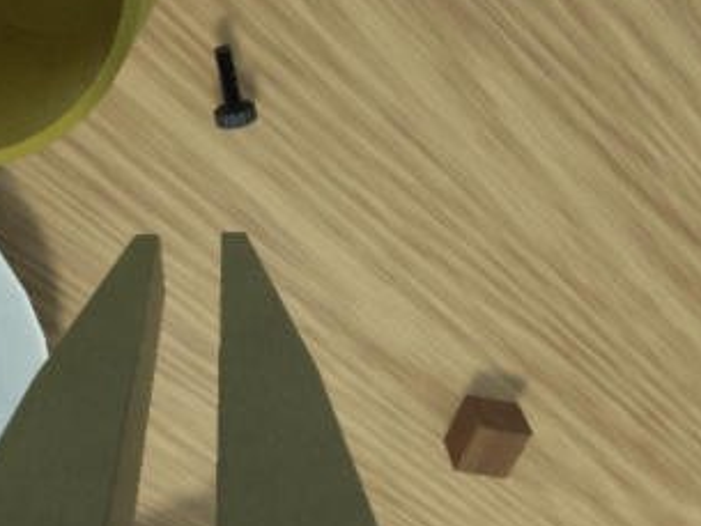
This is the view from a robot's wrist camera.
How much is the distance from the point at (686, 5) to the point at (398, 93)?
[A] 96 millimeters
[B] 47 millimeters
A
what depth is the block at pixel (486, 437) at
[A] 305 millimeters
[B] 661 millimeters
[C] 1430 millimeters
A
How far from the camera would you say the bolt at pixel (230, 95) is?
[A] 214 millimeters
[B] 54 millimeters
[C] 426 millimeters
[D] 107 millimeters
A
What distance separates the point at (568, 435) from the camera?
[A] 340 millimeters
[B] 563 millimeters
A
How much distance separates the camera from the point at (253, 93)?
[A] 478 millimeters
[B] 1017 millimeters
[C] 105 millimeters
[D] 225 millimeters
D
